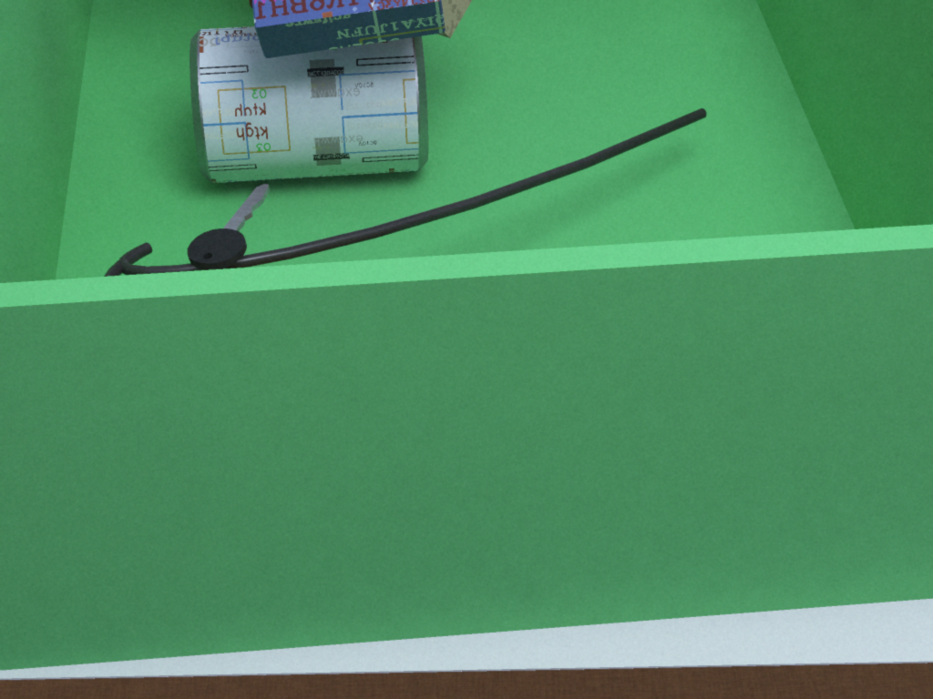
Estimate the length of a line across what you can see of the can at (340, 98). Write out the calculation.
Actual size ≈ 10.9 cm
Endpoints: (192, 107), (426, 93)
Size in the image = √((426 − 192)² + (107 − 93)²) = 234 px
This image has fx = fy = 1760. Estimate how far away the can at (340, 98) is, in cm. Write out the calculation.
Depth = focal length × actual size / size in the image = 1760 × 10.9 / 234 = 82.0 cm
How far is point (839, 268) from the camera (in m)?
0.555
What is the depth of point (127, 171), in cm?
87.7
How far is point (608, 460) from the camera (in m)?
0.601
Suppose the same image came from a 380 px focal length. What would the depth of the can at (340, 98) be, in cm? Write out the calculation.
Depth = focal length × actual size / size in the image = 380 × 10.9 / 234 = 17.7 cm
